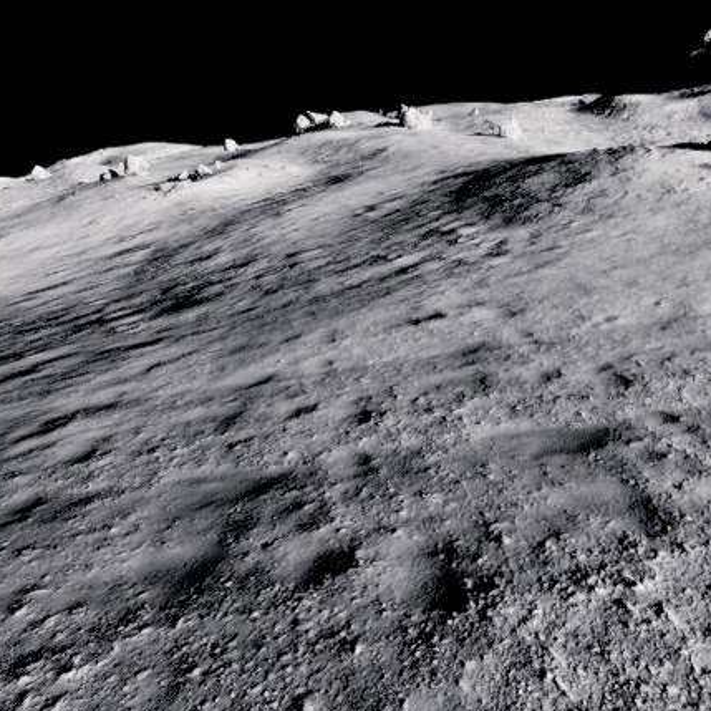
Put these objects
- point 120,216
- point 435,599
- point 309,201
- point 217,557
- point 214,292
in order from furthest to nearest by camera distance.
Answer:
1. point 120,216
2. point 309,201
3. point 214,292
4. point 217,557
5. point 435,599

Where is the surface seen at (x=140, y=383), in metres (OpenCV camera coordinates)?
(-4.44, 0.60, 10.64)

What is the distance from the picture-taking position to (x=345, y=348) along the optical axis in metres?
11.3

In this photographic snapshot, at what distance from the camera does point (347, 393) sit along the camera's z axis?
353 inches

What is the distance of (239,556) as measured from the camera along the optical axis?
4691 mm

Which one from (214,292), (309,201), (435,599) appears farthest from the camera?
(309,201)

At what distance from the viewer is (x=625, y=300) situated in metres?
12.3

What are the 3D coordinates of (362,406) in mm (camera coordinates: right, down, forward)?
(86, 830, 8336)

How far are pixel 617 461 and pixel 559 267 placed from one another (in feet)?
33.2

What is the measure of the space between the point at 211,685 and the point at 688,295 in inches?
495

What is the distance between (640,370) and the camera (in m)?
8.83

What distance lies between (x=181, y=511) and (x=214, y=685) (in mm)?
2739

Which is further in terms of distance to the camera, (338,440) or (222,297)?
(222,297)

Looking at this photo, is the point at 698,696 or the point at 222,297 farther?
the point at 222,297

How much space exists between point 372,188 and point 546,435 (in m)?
30.3

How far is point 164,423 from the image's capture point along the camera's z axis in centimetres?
844

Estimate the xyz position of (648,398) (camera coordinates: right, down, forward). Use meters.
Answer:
(4.20, 0.65, 7.85)

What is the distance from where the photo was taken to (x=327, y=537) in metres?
4.89

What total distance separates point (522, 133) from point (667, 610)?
271 feet

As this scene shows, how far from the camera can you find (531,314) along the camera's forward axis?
12.1 metres

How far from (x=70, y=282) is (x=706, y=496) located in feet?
86.8

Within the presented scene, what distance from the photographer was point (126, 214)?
3728 centimetres

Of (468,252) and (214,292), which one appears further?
(214,292)
